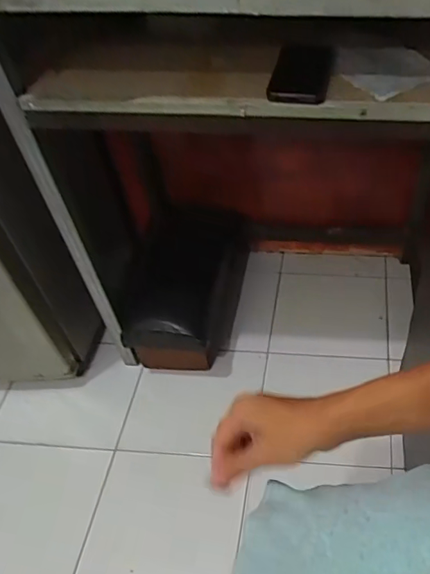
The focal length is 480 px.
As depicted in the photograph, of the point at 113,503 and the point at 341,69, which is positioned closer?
the point at 341,69

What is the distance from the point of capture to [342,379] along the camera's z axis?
3.695 feet

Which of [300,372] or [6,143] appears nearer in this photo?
[6,143]

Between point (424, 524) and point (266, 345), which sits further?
point (266, 345)

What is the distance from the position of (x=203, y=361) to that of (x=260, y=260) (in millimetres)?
450

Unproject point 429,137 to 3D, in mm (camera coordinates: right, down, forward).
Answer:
(309, -205, 709)

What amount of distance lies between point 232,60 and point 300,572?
0.783m

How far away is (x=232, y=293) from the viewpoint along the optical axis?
1595 mm

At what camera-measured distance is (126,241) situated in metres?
1.512

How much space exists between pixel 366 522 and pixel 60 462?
90.7cm

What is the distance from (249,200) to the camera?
136.2cm

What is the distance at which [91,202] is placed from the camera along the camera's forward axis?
1.436m

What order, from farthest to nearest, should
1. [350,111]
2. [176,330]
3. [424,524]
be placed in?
[176,330] → [350,111] → [424,524]

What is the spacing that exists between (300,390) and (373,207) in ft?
1.672

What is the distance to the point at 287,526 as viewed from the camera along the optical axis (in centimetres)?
33.3

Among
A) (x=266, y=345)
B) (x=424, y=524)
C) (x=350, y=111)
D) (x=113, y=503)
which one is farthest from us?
(x=266, y=345)

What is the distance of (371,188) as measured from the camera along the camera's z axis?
1.215m

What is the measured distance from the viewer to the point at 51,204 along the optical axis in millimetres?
942

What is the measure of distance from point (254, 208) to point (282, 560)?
3.753ft

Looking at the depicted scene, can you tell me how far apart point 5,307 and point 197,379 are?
42.1 cm

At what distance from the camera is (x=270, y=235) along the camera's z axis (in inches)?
56.90

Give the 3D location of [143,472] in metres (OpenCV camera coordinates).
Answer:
(-0.153, 0.399, 0.998)

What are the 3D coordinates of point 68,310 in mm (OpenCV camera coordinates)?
(-297, 67, 1095)
